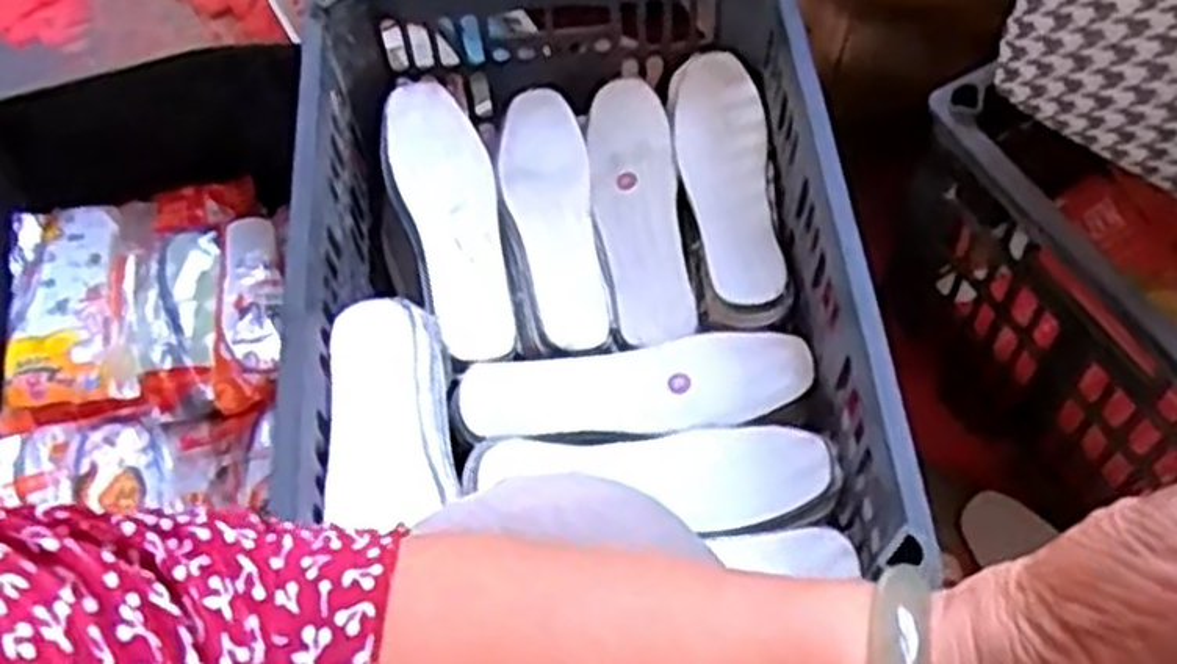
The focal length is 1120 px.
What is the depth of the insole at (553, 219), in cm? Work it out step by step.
Opposite edges: (530, 89), (573, 352)
Real span ≈ 19.5 cm
Span in the image = sqrt((573 - 530)^2 + (352 - 89)^2) = 266 px
Distance from the camera = focal length * real span / span in the image = 1120 * 19.5 / 266 = 82.1 cm
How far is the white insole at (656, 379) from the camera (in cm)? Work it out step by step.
Opposite edges: (455, 412), (815, 367)
Real span ≈ 24.4 cm
Span in the image = sqrt((815 - 455)^2 + (412 - 367)^2) = 363 px
Distance from the camera = focal length * real span / span in the image = 1120 * 24.4 / 363 = 75.3 cm
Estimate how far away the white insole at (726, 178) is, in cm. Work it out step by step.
Opposite edges: (709, 51), (742, 306)
Real span ≈ 18.9 cm
Span in the image = sqrt((742 - 709)^2 + (306 - 51)^2) = 257 px
Distance from the camera = focal length * real span / span in the image = 1120 * 18.9 / 257 = 82.4 cm
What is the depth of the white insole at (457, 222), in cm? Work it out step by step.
Opposite edges: (412, 83), (497, 359)
Real span ≈ 21.1 cm
Span in the image = sqrt((497 - 412)^2 + (359 - 83)^2) = 289 px
Distance from the camera = focal length * real span / span in the image = 1120 * 21.1 / 289 = 81.8 cm
